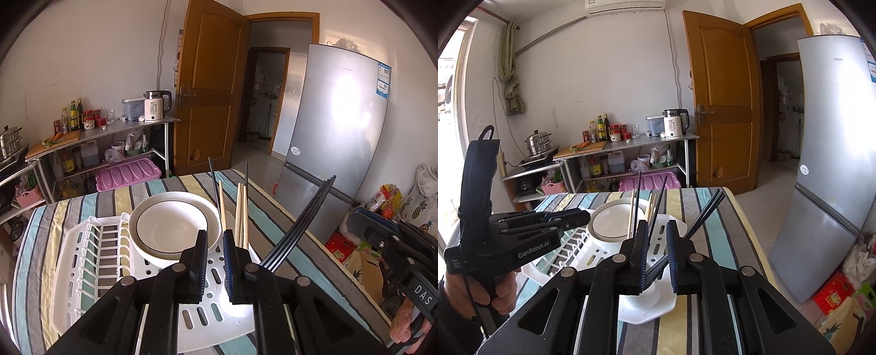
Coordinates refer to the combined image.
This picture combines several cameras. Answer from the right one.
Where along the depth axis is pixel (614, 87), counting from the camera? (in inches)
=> Close to 56.5 inches.
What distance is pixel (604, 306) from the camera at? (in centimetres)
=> It's about 5.0 centimetres away.
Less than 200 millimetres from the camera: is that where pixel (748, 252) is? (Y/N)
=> N
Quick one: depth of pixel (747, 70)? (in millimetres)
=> 1200 millimetres, roughly.
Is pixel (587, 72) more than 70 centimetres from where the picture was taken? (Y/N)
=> Y
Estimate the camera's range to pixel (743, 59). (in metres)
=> Looks like 1.144 metres.
